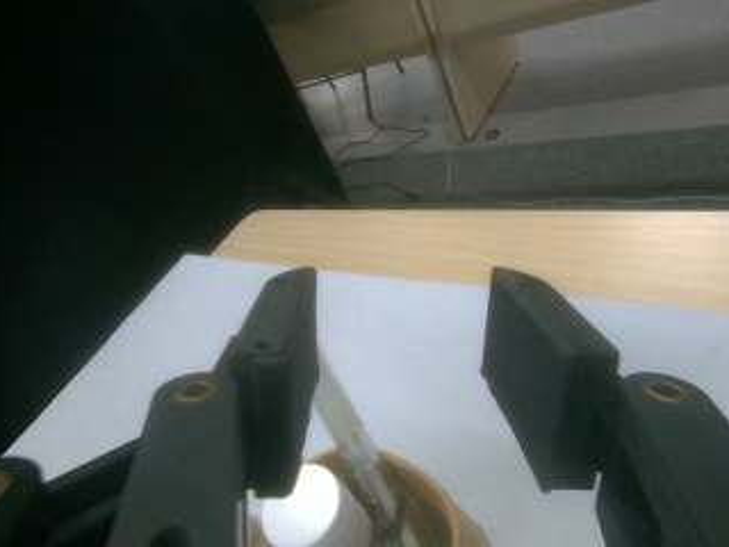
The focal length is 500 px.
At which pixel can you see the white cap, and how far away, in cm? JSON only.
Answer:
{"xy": [306, 513], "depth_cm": 14.2}

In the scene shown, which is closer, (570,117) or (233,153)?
(233,153)

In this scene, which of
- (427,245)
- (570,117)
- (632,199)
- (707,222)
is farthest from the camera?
(570,117)

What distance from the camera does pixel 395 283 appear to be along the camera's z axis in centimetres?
36.8

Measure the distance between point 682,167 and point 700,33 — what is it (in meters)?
0.769

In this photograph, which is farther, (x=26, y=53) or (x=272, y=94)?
(x=272, y=94)

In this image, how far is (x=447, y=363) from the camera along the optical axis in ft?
0.975

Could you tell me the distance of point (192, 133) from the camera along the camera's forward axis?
130.7 centimetres

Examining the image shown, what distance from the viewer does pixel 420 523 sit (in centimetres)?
17.2

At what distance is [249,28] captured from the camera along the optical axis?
3.867ft

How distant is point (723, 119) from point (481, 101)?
0.742m

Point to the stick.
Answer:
(342,415)

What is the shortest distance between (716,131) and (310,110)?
1846mm

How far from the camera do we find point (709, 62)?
1.555 metres

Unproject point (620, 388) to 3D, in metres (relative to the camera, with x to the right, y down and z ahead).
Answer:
(0.035, 0.016, 0.068)

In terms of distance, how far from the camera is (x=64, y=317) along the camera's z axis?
43.63 inches

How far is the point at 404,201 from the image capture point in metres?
1.674

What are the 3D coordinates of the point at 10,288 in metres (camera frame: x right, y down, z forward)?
(-0.744, 0.031, 1.025)

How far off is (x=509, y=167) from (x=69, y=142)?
3.998ft
